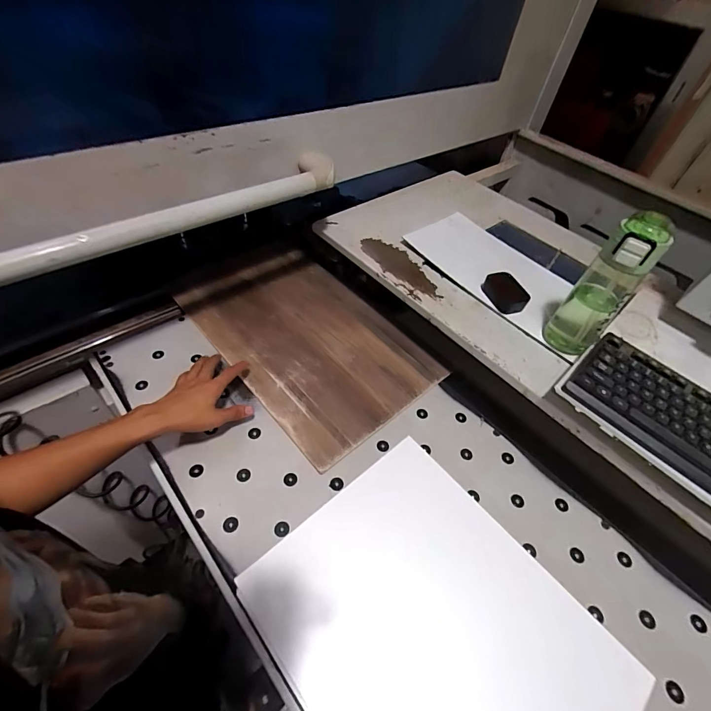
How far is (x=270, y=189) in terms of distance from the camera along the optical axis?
0.574 metres

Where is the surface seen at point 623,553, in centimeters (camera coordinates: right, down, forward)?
(38.7, 28.6, 52.6)

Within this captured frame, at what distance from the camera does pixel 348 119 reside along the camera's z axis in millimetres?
723

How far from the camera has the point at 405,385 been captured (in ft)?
2.242

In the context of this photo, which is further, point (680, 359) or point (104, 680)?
point (680, 359)

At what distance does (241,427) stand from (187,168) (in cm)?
42.1

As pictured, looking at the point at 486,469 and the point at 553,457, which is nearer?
the point at 486,469

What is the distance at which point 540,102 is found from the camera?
101.1cm

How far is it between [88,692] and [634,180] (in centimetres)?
131.1

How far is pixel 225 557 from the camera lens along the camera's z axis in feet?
1.582

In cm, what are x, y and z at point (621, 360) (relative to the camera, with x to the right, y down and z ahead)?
(38.0, 0.7, 52.1)

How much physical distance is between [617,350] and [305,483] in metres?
0.500

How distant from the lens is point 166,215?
50.1 centimetres

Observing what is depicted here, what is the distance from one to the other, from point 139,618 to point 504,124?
116.8cm

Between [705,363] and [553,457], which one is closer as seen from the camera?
[705,363]

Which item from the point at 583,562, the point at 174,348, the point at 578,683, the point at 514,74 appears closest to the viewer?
the point at 578,683

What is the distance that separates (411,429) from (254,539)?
297 millimetres

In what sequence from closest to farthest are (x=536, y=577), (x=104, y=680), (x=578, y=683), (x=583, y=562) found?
(x=104, y=680), (x=578, y=683), (x=536, y=577), (x=583, y=562)

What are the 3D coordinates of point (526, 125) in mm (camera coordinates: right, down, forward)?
(482, -648, 1030)

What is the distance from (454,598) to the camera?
463 mm

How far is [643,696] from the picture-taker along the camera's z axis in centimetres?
38.3

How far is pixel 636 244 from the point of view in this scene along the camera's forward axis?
0.451 m

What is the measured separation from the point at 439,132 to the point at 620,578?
2.979ft
